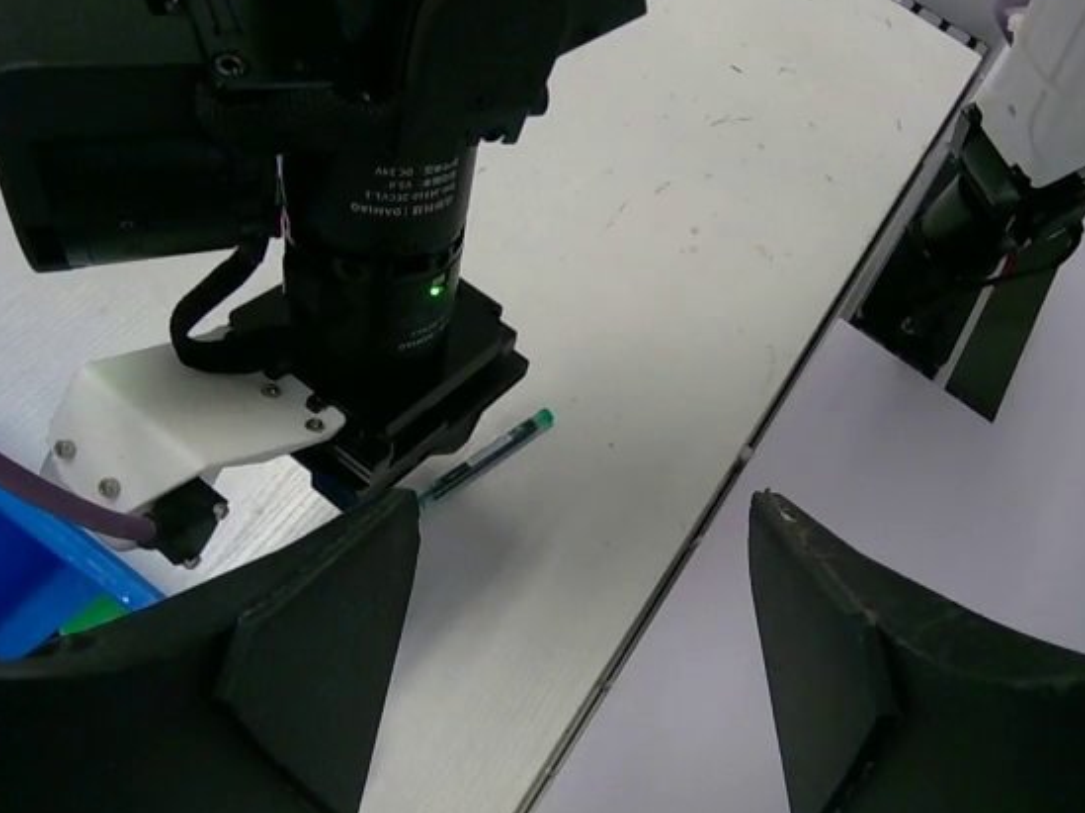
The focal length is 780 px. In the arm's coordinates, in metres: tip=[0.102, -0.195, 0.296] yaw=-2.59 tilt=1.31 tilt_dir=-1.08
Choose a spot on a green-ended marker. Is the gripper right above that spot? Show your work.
Green-ended marker: at (506, 446)
Going straight down, the gripper lands at: (485, 666)
Error right in the picture: about 0.004 m
Error up in the picture: about 0.121 m
Picture right, in the arm's axes = (cos(yaw), sin(yaw)) = (cos(-2.59), sin(-2.59)) = (-0.852, -0.524)
Picture up, in the arm's axes = (-sin(yaw), cos(yaw)) = (0.524, -0.852)
Move = error right * picture right + error up * picture up = 0.004 * (-0.852, -0.524) + 0.121 * (0.524, -0.852) = (0.060, -0.105) m
Target = tip + move = (0.102, -0.195) + (0.060, -0.105) = (0.162, -0.300) m
Length of the move = sqrt(0.060^2 + (-0.105)^2) = 0.121 m
Lined up (within 0.02 m)? 0.121 >= 0.02, so no
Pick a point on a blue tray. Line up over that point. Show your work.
Blue tray: at (32, 594)
Going straight down, the gripper lands at: (485, 666)
Error right in the picture: about -0.225 m
Error up in the picture: about 0.028 m
Picture right, in the arm's axes = (cos(yaw), sin(yaw)) = (cos(-2.59), sin(-2.59)) = (-0.852, -0.524)
Picture up, in the arm's axes = (-sin(yaw), cos(yaw)) = (0.524, -0.852)
Move = error right * picture right + error up * picture up = -0.225 * (-0.852, -0.524) + 0.028 * (0.524, -0.852) = (0.206, 0.094) m
Target = tip + move = (0.102, -0.195) + (0.206, 0.094) = (0.308, -0.101) m
Length of the move = sqrt(0.206^2 + 0.094^2) = 0.226 m
Lined up before moving (within 0.02 m)? 0.226 >= 0.02, so no
